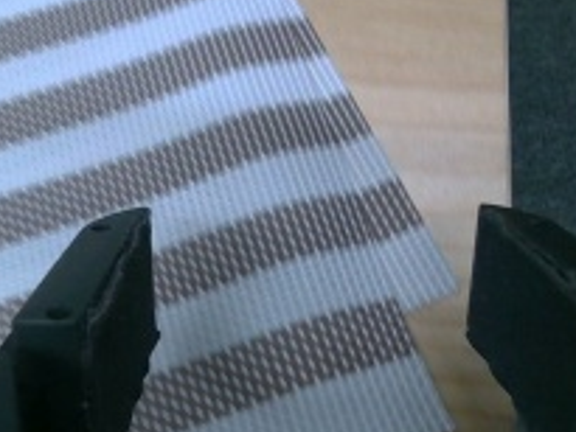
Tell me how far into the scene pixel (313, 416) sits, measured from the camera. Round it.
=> approx. 12 cm
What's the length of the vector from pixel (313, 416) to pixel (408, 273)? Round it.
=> approx. 3 cm
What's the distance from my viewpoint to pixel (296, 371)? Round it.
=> approx. 12 cm
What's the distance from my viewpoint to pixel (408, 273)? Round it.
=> approx. 13 cm
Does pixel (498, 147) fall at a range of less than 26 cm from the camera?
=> yes
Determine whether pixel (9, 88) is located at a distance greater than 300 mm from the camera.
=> no
